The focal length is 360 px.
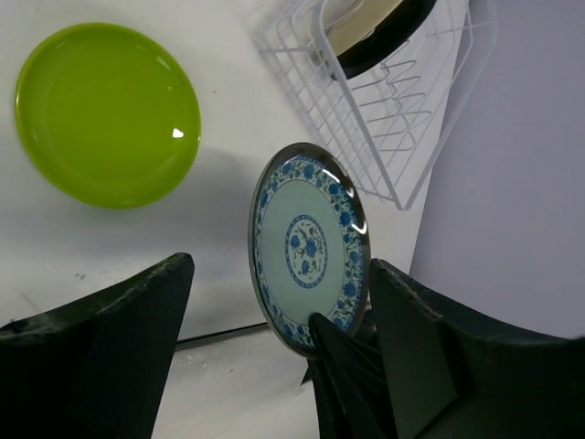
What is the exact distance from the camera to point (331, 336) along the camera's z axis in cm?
24.4

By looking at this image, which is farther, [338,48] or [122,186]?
[338,48]

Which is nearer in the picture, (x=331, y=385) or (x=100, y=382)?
(x=100, y=382)

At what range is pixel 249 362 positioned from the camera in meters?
0.50

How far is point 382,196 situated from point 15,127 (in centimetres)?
51.6

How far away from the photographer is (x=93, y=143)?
11.74 inches

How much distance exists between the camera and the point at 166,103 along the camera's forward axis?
335 mm

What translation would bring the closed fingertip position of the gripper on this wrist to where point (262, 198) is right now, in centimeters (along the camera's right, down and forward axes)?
(-1.2, -3.2, 7.4)

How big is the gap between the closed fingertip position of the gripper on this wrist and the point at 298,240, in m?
0.11

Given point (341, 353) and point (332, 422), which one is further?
point (341, 353)

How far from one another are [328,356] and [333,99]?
392 mm

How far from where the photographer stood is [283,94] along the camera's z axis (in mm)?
448

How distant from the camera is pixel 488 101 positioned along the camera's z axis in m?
0.79

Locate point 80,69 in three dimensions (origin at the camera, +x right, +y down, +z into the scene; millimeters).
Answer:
(-167, -121, 281)

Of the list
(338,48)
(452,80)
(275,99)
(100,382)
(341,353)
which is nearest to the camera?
(100,382)

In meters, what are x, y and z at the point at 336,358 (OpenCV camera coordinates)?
(0.028, 0.087, 0.230)

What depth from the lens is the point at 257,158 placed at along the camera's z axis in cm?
43.9

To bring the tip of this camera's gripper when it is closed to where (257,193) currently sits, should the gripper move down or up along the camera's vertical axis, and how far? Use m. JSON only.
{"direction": "up", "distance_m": 0.034}

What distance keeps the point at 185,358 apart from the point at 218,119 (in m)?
0.28

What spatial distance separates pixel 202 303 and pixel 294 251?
215mm

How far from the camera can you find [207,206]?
401mm

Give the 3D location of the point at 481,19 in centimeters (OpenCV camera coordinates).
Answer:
(43.0, -46.3, 80.8)

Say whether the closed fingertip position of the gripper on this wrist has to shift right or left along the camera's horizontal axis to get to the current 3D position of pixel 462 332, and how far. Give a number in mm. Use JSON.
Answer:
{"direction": "right", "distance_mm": 40}

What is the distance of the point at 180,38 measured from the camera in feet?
1.11

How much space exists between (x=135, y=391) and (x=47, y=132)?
0.838 feet

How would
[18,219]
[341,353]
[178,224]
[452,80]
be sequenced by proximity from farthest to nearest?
1. [452,80]
2. [178,224]
3. [18,219]
4. [341,353]

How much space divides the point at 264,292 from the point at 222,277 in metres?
0.23
